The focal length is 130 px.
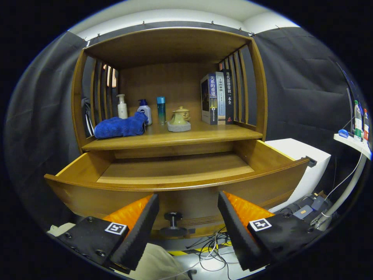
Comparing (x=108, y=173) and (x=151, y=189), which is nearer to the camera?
(x=151, y=189)

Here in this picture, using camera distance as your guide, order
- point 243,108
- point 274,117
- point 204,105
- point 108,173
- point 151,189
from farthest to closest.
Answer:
point 274,117 > point 204,105 > point 243,108 > point 108,173 > point 151,189

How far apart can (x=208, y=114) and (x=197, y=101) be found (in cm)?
16.8

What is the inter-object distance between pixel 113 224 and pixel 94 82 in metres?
0.505

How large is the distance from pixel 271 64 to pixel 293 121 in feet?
2.259

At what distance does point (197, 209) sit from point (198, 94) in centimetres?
62.8

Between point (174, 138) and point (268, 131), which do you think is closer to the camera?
point (174, 138)

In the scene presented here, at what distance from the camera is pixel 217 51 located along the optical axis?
41.4 centimetres

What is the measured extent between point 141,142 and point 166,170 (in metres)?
0.147

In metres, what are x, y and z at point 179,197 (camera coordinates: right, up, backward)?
(-0.009, -0.082, -0.144)

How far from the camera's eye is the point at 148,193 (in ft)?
0.456

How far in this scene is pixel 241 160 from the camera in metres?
0.437

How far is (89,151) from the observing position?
0.316 meters

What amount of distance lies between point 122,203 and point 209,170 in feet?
0.973

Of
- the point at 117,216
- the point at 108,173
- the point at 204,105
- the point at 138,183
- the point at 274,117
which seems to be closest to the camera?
the point at 117,216

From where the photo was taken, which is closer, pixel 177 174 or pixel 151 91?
pixel 177 174

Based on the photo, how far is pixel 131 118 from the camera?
0.399 metres

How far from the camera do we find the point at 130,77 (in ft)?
1.872

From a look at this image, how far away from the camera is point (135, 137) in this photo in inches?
14.78

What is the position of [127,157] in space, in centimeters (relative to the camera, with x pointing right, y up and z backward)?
(-25.1, -8.5, -50.0)

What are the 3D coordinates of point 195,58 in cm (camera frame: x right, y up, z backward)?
(4.1, 47.4, -51.7)

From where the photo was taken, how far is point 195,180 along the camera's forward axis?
0.341 meters

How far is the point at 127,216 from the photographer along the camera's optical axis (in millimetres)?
85
